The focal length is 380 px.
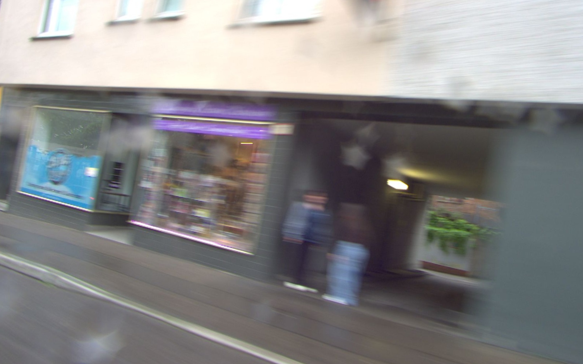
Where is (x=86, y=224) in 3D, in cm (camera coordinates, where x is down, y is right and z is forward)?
(101, -489, 955)

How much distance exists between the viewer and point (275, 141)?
23.1 ft

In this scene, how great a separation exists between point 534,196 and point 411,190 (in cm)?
990

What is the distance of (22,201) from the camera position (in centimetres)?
1113

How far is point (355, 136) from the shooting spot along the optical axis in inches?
337

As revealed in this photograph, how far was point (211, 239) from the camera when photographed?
8235 mm

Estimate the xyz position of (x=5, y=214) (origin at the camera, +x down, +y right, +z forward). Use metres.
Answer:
(0.92, -8.01, 11.46)

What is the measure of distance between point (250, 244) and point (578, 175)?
5154 mm

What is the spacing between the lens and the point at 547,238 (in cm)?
463

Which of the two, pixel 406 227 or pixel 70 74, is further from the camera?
pixel 406 227

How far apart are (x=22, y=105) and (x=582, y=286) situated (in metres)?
13.8

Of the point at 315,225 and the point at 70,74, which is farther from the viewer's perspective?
the point at 70,74

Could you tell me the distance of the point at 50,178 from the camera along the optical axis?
1058 centimetres

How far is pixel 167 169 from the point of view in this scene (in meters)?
9.17

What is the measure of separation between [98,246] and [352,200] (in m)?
5.87

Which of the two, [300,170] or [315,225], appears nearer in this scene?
[315,225]

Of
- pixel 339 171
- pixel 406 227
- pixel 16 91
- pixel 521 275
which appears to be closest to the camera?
pixel 521 275

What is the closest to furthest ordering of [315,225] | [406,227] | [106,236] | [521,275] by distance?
[521,275]
[315,225]
[106,236]
[406,227]

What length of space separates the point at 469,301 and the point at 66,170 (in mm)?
11214

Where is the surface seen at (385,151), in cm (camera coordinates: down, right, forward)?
(-74, 236, 946)

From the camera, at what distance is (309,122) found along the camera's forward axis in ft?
24.3

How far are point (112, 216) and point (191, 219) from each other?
2.61m

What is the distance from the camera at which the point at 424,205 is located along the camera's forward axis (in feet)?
55.5
